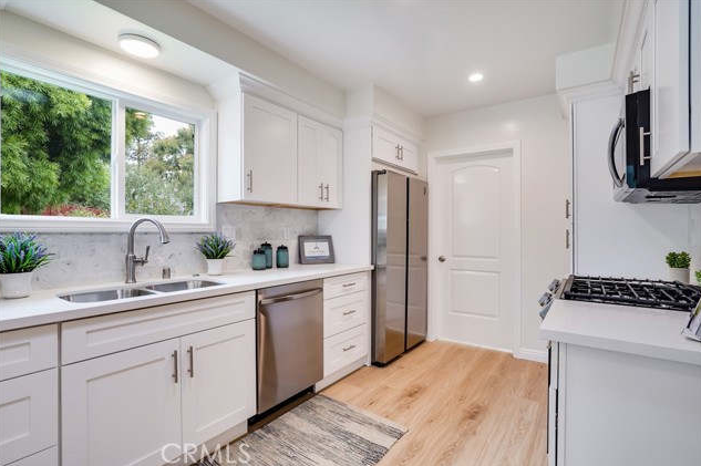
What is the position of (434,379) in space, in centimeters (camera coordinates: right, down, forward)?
(69, 120, 276)

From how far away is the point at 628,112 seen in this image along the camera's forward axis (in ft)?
4.03

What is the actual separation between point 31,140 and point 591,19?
3230mm

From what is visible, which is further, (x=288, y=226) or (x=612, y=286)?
(x=288, y=226)

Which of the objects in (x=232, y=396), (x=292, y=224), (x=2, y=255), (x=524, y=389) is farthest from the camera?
(x=292, y=224)

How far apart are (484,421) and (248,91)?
8.92 feet

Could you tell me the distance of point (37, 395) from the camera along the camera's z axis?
1235mm

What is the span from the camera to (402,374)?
9.37ft

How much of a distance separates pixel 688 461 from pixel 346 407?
5.87ft

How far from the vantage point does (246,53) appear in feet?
7.34

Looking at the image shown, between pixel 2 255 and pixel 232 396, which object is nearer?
pixel 2 255

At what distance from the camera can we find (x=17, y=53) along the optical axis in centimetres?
166

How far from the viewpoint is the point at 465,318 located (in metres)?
3.60

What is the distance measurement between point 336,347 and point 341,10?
2.29 metres

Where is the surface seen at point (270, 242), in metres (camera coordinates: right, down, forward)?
(-0.69, 0.09, 2.92)

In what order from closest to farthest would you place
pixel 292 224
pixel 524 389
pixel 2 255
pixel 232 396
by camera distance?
pixel 2 255
pixel 232 396
pixel 524 389
pixel 292 224

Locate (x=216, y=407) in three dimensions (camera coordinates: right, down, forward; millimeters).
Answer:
(-717, 937, 1807)

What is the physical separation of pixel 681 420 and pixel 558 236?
2.42 metres

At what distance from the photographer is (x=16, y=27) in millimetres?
1670

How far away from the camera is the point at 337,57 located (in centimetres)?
251

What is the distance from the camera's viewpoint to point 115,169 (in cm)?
206

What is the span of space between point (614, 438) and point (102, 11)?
268cm

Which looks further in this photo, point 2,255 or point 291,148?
point 291,148
